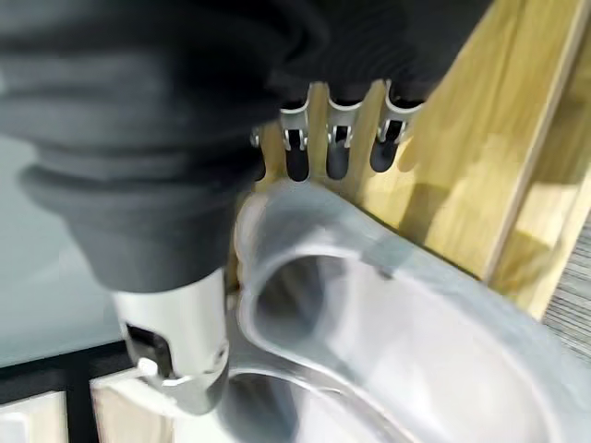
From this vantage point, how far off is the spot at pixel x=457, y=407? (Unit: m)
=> 0.178 m
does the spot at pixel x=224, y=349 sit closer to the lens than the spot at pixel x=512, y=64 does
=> yes
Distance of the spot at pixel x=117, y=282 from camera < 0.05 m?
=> no
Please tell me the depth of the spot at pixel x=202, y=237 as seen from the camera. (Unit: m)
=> 0.065 m
